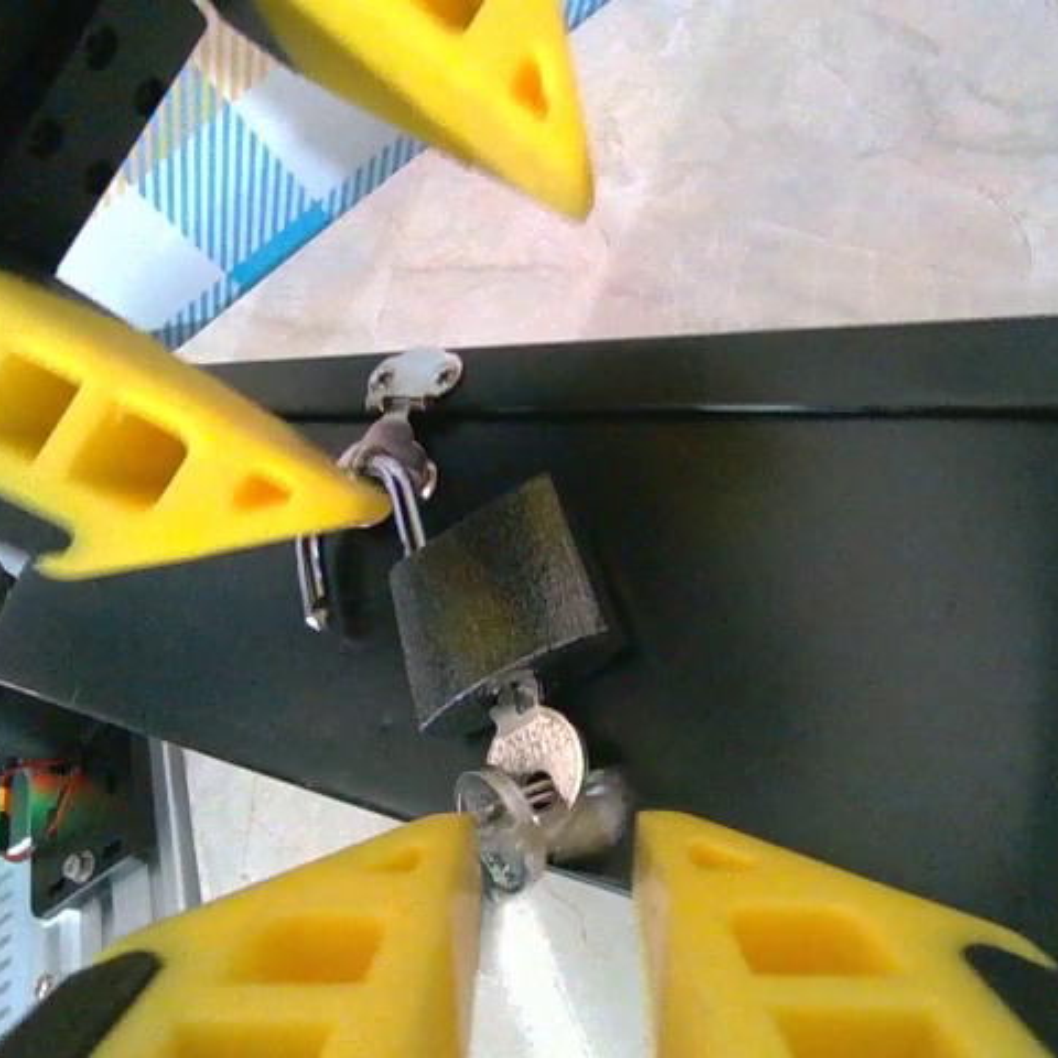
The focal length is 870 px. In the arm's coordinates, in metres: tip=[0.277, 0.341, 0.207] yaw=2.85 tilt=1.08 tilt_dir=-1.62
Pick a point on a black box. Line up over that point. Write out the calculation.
Black box: at (904, 571)
Spot straight below the gripper: (620, 888)
Gap right in the picture ≈ 0.041 m
Gap up in the picture ≈ 0.034 m
Picture right, in the arm's axes = (cos(yaw), sin(yaw)) = (cos(2.85), sin(2.85)) = (-0.958, 0.287)
Picture up, in the arm's axes = (-sin(yaw), cos(yaw)) = (-0.287, -0.958)
Move = gap right × picture right + gap up × picture up = 0.041 × (-0.958, 0.287) + 0.034 × (-0.287, -0.958) = (-0.049, -0.021) m
New position = tip + move = (0.277, 0.341) + (-0.049, -0.021) = (0.228, 0.320) m
Distance to move = √((-0.049)² + (-0.021)²) = 0.053 m
Lined up to begin with (within 0.02 m)? 0.053 ≥ 0.02, so no
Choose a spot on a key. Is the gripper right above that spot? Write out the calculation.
Key: at (534, 759)
Spot straight below the gripper: (620, 888)
Gap right in the picture ≈ -0.008 m
Gap up in the picture ≈ 0.016 m
Picture right, in the arm's axes = (cos(yaw), sin(yaw)) = (cos(2.85), sin(2.85)) = (-0.958, 0.287)
Picture up, in the arm's axes = (-sin(yaw), cos(yaw)) = (-0.287, -0.958)
Move = gap right × picture right + gap up × picture up = -0.008 × (-0.958, 0.287) + 0.016 × (-0.287, -0.958) = (0.003, -0.018) m
New position = tip + move = (0.277, 0.341) + (0.003, -0.018) = (0.280, 0.323) m
Distance to move = √(0.003² + (-0.018)²) = 0.018 m
Lined up (within 0.02 m)? 0.018 < 0.02, so yes
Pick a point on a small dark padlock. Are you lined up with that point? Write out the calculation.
Small dark padlock: at (499, 596)
Spot straight below the gripper: (620, 888)
Gap right in the picture ≈ -0.011 m
Gap up in the picture ≈ 0.038 m
Picture right, in the arm's axes = (cos(yaw), sin(yaw)) = (cos(2.85), sin(2.85)) = (-0.958, 0.287)
Picture up, in the arm's axes = (-sin(yaw), cos(yaw)) = (-0.287, -0.958)
Move = gap right × picture right + gap up × picture up = -0.011 × (-0.958, 0.287) + 0.038 × (-0.287, -0.958) = (0.000, -0.040) m
New position = tip + move = (0.277, 0.341) + (0.000, -0.040) = (0.277, 0.301) m
Distance to move = √(0.000² + (-0.040)²) = 0.040 m
Lined up (within 0.02 m)? 0.040 ≥ 0.02, so no
